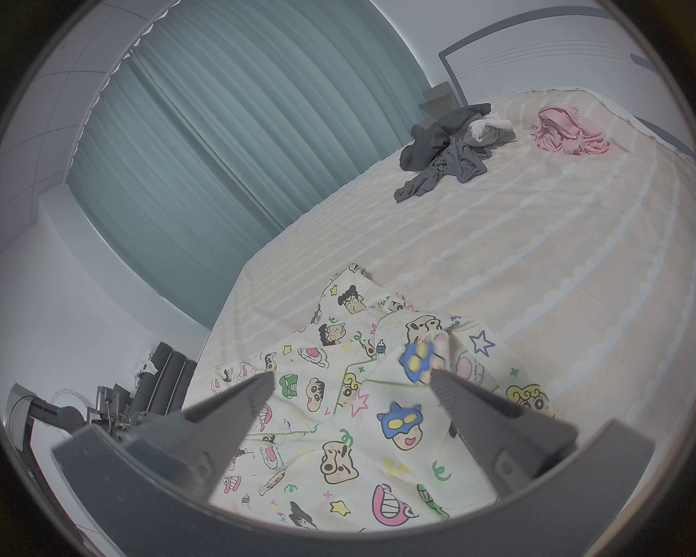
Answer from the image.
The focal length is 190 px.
camera proximity the spot at (187, 375) vs the spot at (496, 280): the spot at (496, 280)
the spot at (191, 189) distance from viewpoint: 118.0 cm
the spot at (242, 339) distance to camera: 50.7 cm
larger camera distance the spot at (379, 107) or the spot at (359, 302): the spot at (379, 107)
sensor-to-spot at (474, 191) distance: 33.5 cm
